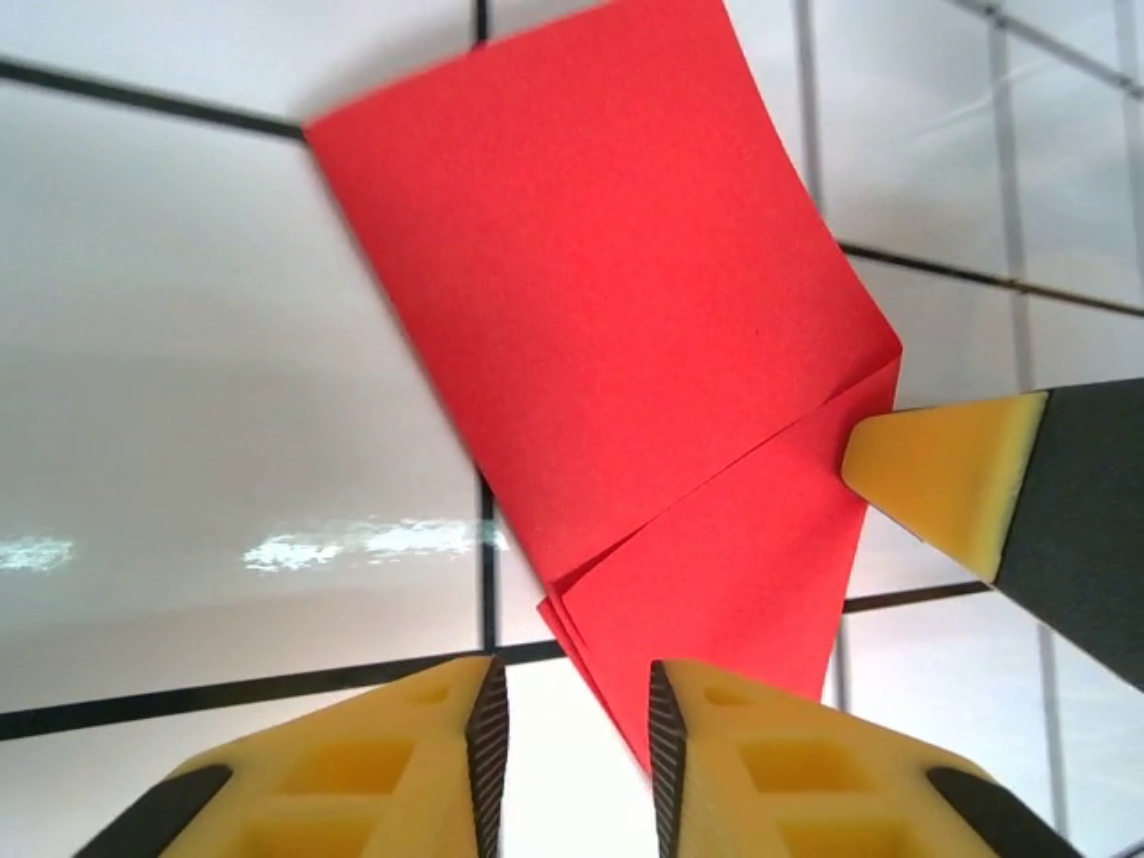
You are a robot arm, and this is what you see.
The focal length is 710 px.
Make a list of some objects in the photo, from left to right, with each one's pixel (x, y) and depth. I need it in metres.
red folded paper: [594, 235], 0.153 m
yellow and black object: [1039, 496], 0.123 m

